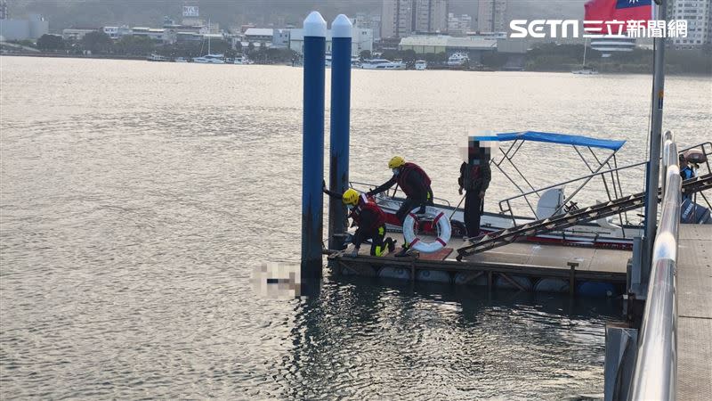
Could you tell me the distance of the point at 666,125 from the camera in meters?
74.8

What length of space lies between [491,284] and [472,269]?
0.49 m

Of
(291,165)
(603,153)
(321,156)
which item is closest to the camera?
(321,156)

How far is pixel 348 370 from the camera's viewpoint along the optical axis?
1538 centimetres

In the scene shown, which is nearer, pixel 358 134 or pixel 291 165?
pixel 291 165

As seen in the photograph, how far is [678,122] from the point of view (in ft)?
256

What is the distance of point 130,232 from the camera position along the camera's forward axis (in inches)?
1043

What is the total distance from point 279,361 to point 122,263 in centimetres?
818

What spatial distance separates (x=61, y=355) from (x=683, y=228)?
959 centimetres

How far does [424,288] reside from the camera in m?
19.8

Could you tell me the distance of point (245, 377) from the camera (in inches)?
590

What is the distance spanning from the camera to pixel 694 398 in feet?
21.0

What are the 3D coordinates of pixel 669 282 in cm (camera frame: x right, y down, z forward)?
(136, 36, 434)

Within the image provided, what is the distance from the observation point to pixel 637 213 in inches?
1174

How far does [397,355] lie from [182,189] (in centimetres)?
2081

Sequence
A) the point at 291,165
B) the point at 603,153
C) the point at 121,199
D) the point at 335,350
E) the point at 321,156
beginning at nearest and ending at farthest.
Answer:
1. the point at 335,350
2. the point at 321,156
3. the point at 121,199
4. the point at 291,165
5. the point at 603,153

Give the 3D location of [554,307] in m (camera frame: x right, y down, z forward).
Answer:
(3.71, 2.00, 18.66)

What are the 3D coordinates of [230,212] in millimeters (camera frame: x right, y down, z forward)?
(-3765, 362, 30156)

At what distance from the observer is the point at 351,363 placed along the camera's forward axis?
51.5 ft

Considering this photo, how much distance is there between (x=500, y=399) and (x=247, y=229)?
14268 millimetres

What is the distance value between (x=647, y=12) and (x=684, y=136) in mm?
53561

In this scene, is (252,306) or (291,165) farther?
(291,165)

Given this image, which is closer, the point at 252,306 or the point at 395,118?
the point at 252,306
